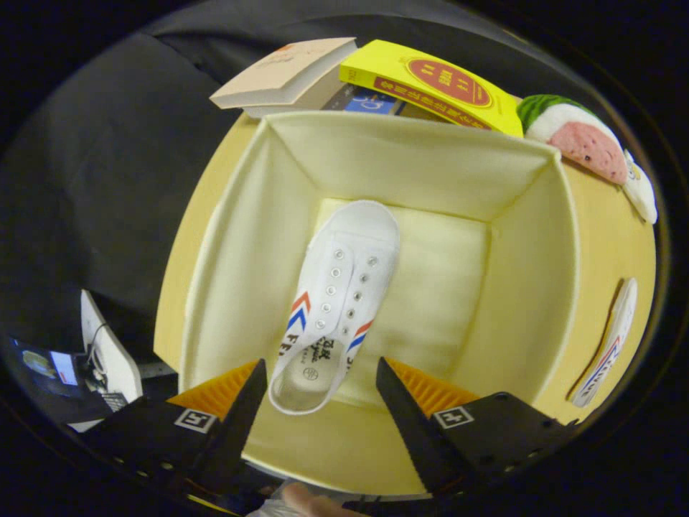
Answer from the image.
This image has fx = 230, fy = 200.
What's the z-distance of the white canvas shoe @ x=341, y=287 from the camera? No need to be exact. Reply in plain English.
The camera depth at the white canvas shoe @ x=341, y=287 is 213 millimeters.
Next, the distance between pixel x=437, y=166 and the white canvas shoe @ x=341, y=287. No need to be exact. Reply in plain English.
distance from pixel x=437, y=166 to the white canvas shoe @ x=341, y=287 is roughly 145 millimeters
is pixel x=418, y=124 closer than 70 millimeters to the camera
Nope.
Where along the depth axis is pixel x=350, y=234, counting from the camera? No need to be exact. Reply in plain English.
The z-distance from the camera to pixel x=350, y=234 is 218 millimeters.
